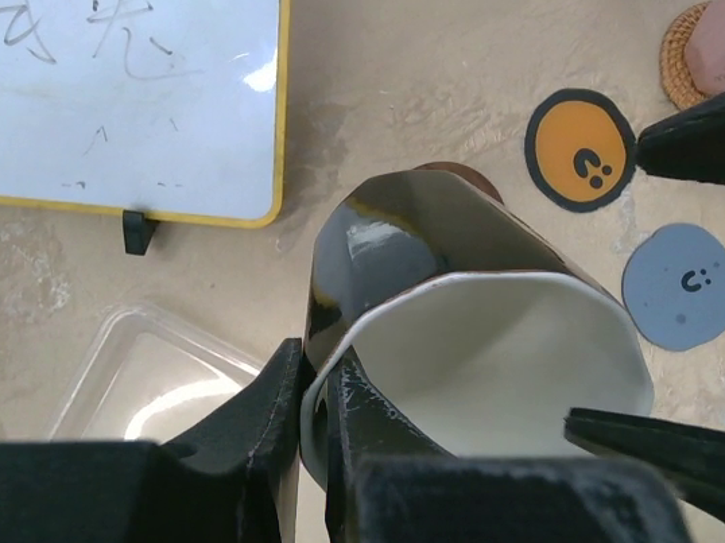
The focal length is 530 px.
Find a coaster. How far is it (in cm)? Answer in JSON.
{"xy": [681, 283], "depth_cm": 36.8}
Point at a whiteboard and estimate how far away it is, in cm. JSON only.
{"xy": [96, 70], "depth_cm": 30.6}
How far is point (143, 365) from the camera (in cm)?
35.9
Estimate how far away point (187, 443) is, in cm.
7.5
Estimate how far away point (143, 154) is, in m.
0.328
